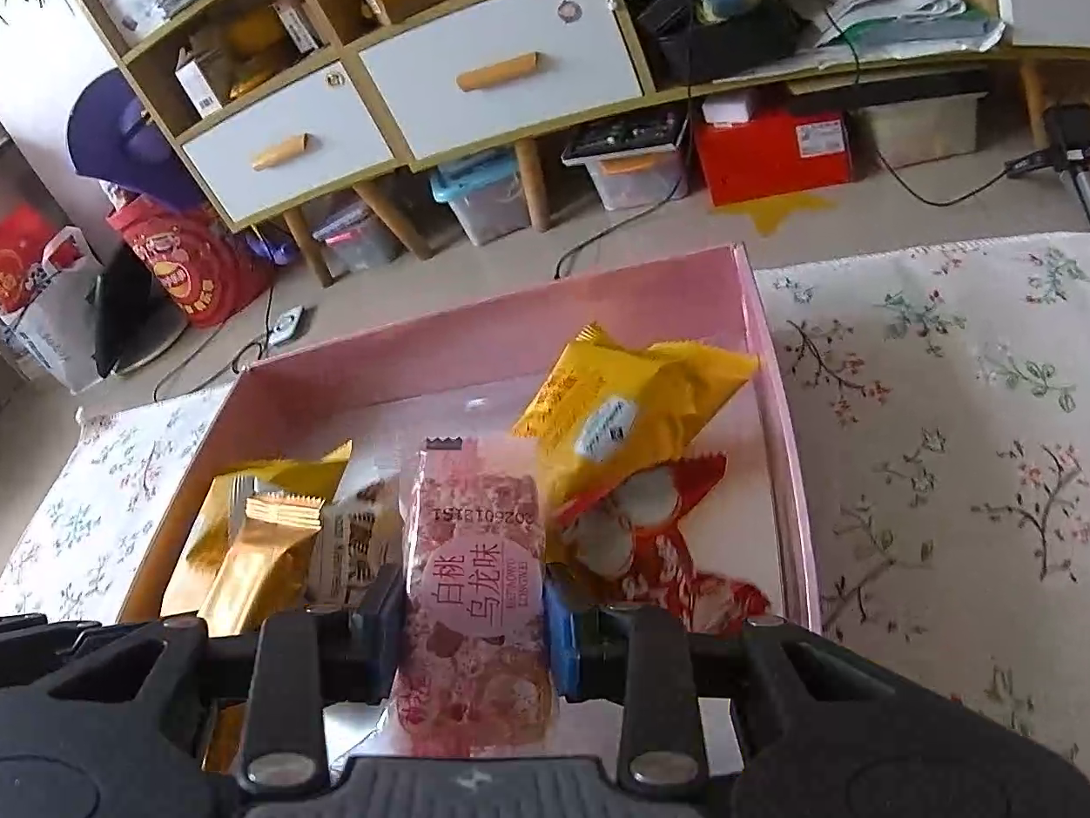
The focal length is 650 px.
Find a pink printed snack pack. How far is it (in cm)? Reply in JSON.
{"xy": [474, 688], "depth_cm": 11.6}
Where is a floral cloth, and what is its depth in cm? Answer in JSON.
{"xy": [982, 397], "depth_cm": 18.5}
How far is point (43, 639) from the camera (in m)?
0.154
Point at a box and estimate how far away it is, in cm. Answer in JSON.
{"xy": [779, 153], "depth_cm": 79.1}
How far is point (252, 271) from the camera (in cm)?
130.7
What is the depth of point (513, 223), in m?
1.052
